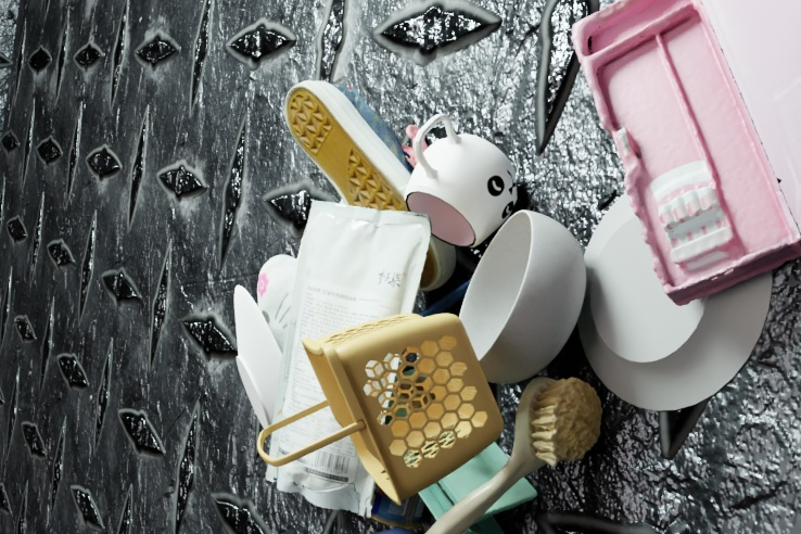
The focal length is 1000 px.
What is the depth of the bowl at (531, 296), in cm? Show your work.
Edges: (563, 226), (487, 379)
True size ~ 13.3 cm
Size in pixels = sqrt((563 - 487)**2 + (379 - 226)**2) = 171 px
Depth = focal length * true size / size in pixels = 1000 * 13.3 / 171 = 77.8 cm
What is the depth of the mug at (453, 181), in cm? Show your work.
Edges: (412, 138), (516, 202)
True size ~ 10.2 cm
Size in pixels = sqrt((516 - 412)**2 + (202 - 138)**2) = 122 px
Depth = focal length * true size / size in pixels = 1000 * 10.2 / 122 = 83.6 cm
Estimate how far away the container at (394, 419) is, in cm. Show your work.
Edges: (258, 434), (500, 434)
True size ~ 18.4 cm
Size in pixels = 500 - 258 = 242 px
Depth = focal length * true size / size in pixels = 1000 * 18.4 / 242 = 76.0 cm
